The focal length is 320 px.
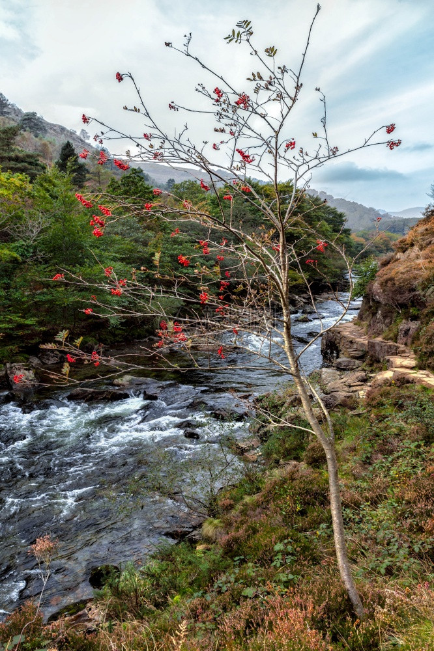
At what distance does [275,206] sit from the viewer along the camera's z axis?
4.13 m

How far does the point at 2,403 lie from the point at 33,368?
2906 mm

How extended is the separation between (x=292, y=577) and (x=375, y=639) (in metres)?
1.16

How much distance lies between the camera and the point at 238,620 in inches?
126

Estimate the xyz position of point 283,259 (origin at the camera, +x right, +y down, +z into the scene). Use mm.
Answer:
(583, -583, 2814)

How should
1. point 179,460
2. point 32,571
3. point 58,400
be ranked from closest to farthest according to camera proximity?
point 32,571 → point 179,460 → point 58,400

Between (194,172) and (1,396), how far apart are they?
13.5 metres

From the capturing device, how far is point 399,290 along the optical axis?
11.1 metres

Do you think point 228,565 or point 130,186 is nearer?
point 228,565

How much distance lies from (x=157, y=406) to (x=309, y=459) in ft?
23.8

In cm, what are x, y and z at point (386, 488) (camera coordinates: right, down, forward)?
(254, 245, 479)

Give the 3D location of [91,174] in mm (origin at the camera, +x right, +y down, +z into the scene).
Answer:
(-20778, -24988, 52844)

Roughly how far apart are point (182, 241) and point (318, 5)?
2301 centimetres

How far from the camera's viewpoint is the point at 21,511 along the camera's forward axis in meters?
7.14

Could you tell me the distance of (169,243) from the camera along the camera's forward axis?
2397 cm

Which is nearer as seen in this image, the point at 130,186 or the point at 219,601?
the point at 219,601

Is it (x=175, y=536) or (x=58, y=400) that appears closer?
(x=175, y=536)

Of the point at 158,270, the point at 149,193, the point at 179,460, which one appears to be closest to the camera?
the point at 158,270

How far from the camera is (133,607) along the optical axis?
429 centimetres

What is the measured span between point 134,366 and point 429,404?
18.7 feet

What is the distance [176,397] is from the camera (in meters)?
13.1

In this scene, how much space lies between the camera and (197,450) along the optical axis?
9.16 meters

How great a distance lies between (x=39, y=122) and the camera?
78.8 m
